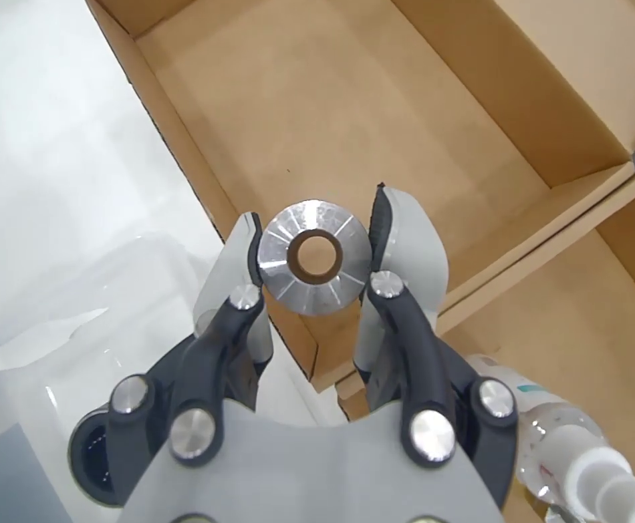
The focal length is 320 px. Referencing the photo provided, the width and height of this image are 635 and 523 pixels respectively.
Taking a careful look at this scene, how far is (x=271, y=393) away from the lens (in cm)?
23.5

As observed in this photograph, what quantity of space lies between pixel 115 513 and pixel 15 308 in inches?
6.88

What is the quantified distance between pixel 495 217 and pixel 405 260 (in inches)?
6.30

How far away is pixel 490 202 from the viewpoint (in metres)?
0.22

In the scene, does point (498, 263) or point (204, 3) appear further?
point (204, 3)

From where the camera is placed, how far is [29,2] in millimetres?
268

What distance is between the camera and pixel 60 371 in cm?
25.1

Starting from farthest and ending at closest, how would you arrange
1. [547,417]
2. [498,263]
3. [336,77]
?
[336,77], [498,263], [547,417]

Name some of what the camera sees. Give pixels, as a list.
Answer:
- silver metal ring (310, 296)
- clear spray bottle (569, 452)

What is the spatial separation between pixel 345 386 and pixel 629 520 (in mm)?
109

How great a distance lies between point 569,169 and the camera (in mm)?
190

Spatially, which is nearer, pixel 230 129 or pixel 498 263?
pixel 498 263

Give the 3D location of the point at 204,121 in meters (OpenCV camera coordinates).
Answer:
(-0.093, -0.111, 0.243)

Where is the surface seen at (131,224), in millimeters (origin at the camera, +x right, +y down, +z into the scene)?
(-148, -29, 250)

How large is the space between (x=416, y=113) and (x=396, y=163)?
0.04 metres

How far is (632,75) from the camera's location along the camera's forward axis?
16.8cm

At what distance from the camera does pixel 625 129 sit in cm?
15.2

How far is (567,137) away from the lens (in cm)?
17.6
